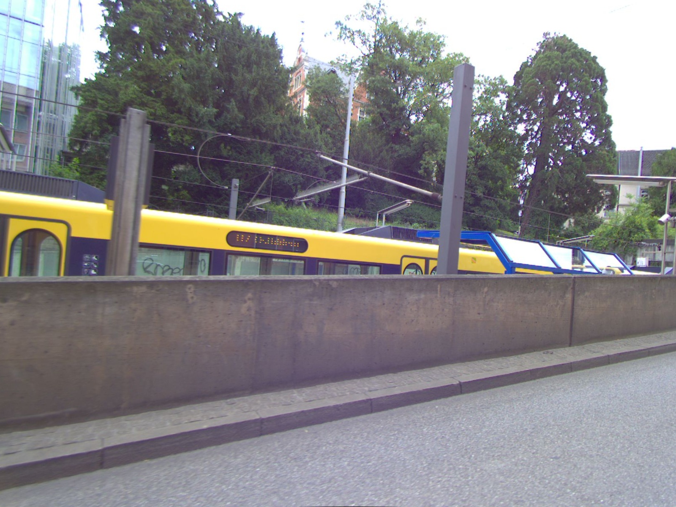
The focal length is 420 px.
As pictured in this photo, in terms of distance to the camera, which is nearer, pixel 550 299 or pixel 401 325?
pixel 401 325

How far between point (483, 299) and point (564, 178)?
33.7 meters

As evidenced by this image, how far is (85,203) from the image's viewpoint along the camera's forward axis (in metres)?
6.08

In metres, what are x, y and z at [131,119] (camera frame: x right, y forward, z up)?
(-1.76, 3.63, 1.10)

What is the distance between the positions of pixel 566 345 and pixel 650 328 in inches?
109

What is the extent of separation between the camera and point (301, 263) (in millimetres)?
7559

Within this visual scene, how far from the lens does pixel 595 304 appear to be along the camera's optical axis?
673 cm

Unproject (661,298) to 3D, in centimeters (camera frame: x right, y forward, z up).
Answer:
(621, 777, -82)

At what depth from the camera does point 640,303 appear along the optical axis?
7413 mm

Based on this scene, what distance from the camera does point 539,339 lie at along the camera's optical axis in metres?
6.04

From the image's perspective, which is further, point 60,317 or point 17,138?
point 17,138

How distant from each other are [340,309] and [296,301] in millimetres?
522

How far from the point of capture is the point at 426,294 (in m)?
4.97

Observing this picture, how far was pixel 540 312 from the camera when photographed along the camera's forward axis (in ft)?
19.7

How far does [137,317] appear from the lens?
11.3ft

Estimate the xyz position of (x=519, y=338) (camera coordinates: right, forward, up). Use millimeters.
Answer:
(2592, 5821, -1157)

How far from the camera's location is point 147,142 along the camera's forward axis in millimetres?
3814

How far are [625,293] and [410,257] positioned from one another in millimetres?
3961

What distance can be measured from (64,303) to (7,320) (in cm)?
35

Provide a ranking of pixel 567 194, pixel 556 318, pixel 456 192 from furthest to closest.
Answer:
1. pixel 567 194
2. pixel 556 318
3. pixel 456 192

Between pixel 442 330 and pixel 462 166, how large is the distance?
6.77 feet

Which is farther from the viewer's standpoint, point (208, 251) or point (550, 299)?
point (208, 251)

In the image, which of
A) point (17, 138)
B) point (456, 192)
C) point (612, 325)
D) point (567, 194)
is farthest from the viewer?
point (567, 194)
